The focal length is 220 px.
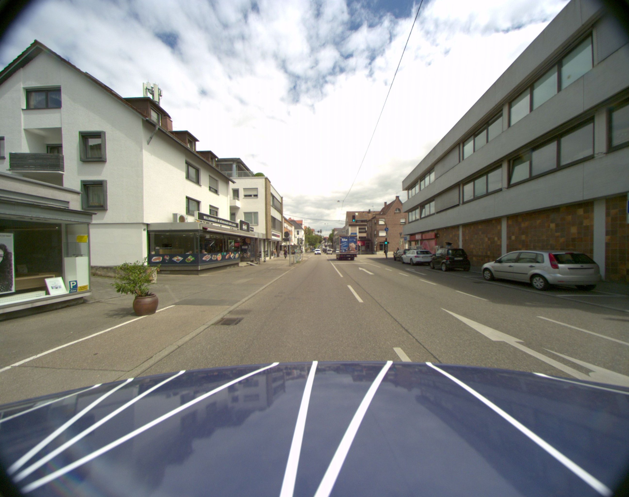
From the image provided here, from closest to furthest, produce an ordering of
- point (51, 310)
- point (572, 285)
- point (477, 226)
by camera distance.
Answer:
point (51, 310) → point (572, 285) → point (477, 226)

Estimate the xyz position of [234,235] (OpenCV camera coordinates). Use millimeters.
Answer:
(-6197, -1205, 16736)

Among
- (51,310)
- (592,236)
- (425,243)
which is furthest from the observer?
(425,243)

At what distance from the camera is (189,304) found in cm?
671

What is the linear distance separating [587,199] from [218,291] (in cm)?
1534

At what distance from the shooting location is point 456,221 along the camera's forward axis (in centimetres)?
1929

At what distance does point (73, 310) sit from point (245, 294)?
178 inches

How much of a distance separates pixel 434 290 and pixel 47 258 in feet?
41.5

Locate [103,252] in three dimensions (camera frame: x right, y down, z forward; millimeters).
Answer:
(-11953, 111, 12455)

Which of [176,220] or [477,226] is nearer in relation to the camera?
[176,220]

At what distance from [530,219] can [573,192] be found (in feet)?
10.4

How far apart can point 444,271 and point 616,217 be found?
7257mm

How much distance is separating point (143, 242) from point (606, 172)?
21244mm

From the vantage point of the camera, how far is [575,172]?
369 inches

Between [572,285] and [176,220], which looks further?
[176,220]

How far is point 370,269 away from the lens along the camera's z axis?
17.5 metres

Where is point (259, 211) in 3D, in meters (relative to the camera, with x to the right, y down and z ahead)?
(-7.29, -5.12, 28.78)

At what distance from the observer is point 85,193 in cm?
1233

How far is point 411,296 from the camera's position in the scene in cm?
762

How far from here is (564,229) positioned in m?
10.5

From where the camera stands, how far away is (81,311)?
5791 mm

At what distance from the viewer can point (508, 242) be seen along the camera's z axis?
14.0m

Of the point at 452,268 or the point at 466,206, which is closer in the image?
the point at 452,268
